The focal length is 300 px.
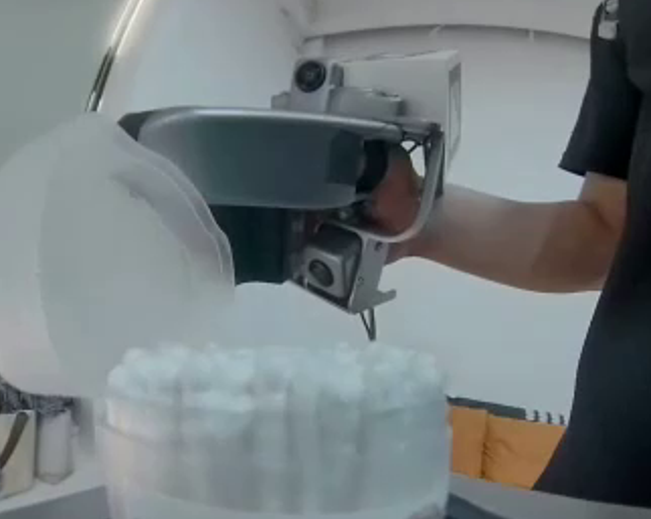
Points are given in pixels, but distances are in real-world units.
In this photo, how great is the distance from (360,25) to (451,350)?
2.04 meters

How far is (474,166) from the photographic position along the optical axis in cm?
158.2

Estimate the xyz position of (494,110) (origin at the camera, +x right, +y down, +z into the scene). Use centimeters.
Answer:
(94.7, -86.1, 157.3)

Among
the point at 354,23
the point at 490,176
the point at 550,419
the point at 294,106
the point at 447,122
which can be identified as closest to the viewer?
the point at 447,122

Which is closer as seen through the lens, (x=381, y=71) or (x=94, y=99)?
(x=381, y=71)

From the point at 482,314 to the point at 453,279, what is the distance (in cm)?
22.4

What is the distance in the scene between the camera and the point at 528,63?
152.1cm

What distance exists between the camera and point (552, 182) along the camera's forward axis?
1447 mm

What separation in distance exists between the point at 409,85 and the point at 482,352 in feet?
5.10

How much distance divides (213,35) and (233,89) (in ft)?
0.87

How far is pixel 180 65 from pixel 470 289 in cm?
163.5

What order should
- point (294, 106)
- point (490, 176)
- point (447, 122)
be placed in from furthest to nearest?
1. point (490, 176)
2. point (294, 106)
3. point (447, 122)

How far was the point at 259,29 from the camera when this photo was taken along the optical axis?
149.4 cm

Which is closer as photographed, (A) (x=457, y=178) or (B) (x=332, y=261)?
(B) (x=332, y=261)

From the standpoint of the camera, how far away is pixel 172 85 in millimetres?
1025

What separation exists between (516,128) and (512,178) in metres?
0.30

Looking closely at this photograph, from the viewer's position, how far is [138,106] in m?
0.90

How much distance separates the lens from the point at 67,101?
84.3cm

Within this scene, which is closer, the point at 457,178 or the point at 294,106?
the point at 294,106

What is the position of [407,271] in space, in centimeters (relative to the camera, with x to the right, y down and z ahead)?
(43.2, 5.9, 159.7)

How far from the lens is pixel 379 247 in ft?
0.57

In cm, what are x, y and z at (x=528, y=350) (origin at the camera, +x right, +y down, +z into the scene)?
(101.1, 42.0, 132.5)

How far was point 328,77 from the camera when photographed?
0.495ft
